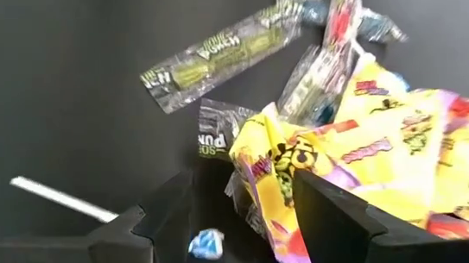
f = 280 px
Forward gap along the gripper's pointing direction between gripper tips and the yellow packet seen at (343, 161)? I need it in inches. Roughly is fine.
Around 1 in to go.
